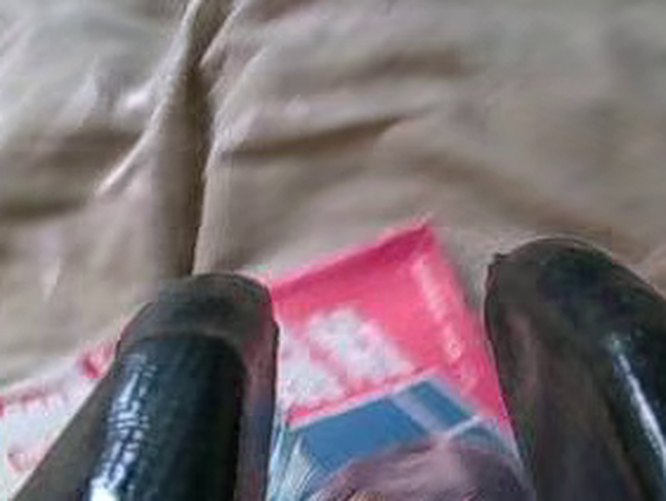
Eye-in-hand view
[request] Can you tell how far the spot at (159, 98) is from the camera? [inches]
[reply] 14.4 inches
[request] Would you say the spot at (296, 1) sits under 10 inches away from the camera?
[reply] no
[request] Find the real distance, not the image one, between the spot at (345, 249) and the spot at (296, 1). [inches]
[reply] 5.3 inches
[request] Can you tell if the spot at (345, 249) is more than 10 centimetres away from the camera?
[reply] yes
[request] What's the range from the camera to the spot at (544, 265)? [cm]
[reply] 9.0 centimetres
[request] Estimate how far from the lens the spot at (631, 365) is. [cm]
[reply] 6.8 centimetres
